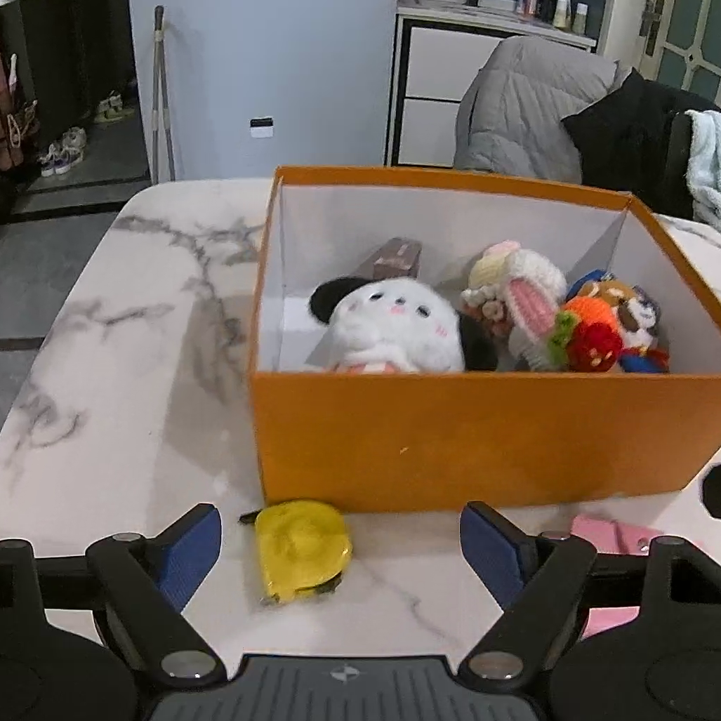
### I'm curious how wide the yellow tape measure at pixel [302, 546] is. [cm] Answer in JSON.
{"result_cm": 4.8}

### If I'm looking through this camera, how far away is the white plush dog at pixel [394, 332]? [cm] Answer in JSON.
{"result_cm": 27.7}

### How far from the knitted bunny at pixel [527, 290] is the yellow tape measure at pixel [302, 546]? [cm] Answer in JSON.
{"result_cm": 20.7}

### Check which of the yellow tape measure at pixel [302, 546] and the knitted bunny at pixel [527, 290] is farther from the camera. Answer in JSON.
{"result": "knitted bunny"}

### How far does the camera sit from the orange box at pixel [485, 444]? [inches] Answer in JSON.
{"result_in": 9.4}

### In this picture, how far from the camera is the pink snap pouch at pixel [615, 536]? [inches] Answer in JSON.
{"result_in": 9.9}

